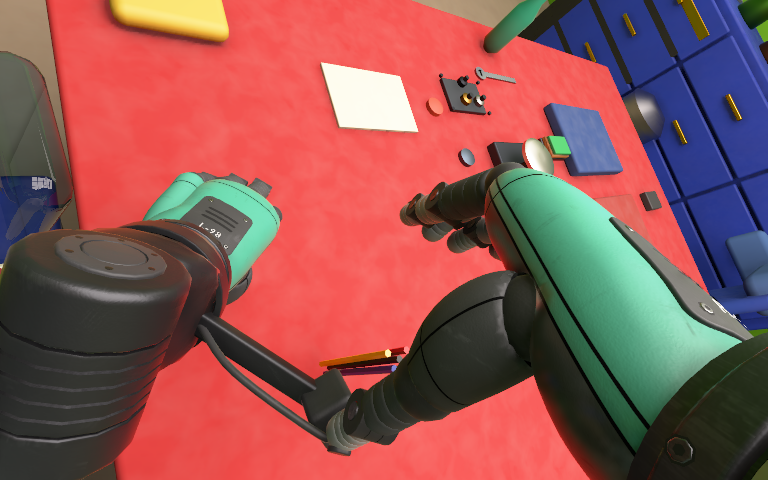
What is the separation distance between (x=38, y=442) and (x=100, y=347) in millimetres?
33

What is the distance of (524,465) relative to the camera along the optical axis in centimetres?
71.3

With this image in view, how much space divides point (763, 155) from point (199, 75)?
106.73 inches

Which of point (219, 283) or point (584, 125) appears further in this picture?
point (584, 125)

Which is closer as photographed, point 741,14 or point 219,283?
point 219,283

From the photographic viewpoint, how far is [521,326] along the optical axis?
3.60 inches

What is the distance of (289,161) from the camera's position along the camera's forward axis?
0.640m

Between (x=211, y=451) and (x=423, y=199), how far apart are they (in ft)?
1.438

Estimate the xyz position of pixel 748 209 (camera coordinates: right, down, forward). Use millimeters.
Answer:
(2015, -169, 2126)

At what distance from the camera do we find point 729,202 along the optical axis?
85.13 inches

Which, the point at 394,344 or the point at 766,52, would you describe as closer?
the point at 394,344

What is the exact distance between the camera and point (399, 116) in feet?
2.675

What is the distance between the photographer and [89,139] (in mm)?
488

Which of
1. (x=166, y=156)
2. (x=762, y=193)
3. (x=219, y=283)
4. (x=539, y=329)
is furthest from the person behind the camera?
(x=762, y=193)

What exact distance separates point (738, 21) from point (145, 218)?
2.993 m

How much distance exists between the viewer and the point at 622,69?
2498mm

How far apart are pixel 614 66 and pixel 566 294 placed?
3.086 metres

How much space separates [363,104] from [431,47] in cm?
34.5

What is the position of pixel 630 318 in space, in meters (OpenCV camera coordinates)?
(0.047, 0.015, 0.073)

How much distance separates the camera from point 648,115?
2321 millimetres

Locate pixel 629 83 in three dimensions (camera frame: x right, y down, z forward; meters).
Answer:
(1.584, -1.010, 2.481)

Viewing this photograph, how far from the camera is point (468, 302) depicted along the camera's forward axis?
0.100m

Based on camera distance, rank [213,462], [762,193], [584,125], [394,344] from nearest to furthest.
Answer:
[213,462] < [394,344] < [584,125] < [762,193]
